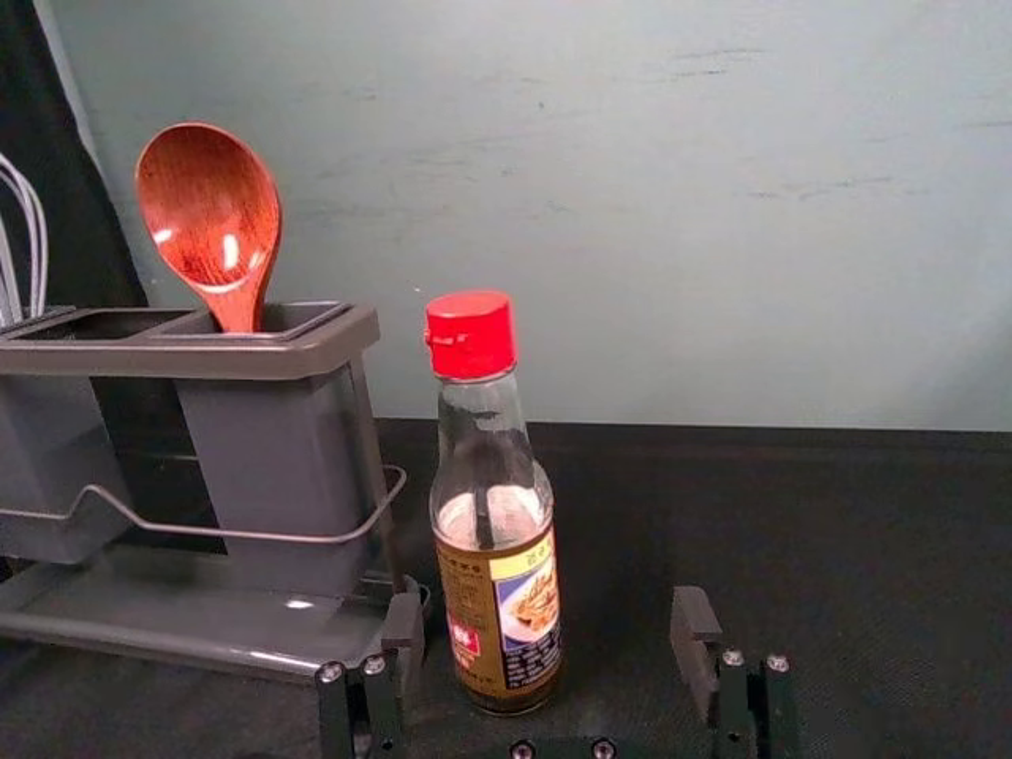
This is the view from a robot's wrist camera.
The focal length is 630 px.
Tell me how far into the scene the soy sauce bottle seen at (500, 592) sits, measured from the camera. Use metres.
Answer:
0.237 metres
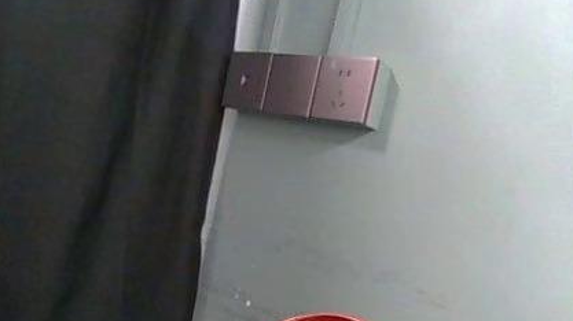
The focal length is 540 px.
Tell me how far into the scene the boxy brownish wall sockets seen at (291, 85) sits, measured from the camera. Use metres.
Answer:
0.753 metres
